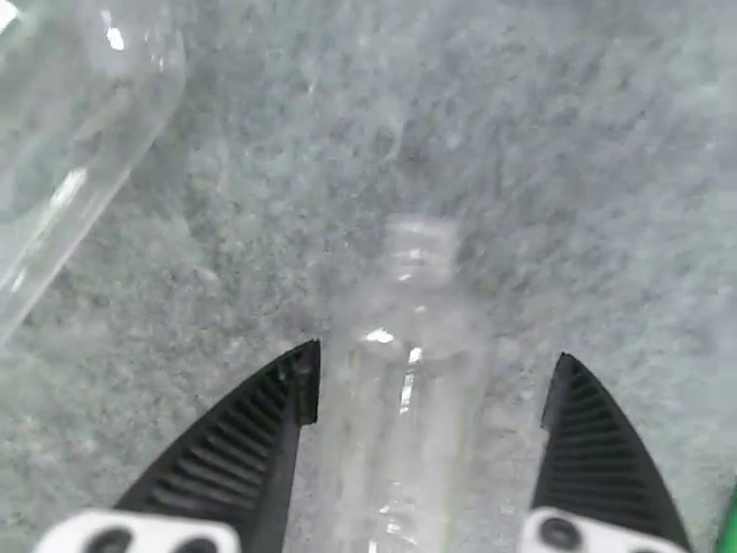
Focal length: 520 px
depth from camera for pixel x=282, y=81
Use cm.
13.6 centimetres
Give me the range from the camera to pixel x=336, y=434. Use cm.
16.0 centimetres
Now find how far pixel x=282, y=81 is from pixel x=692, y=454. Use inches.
7.5 inches
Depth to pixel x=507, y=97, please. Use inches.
5.8 inches
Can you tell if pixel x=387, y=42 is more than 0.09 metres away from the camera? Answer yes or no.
yes
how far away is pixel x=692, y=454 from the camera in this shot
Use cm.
19.1 centimetres
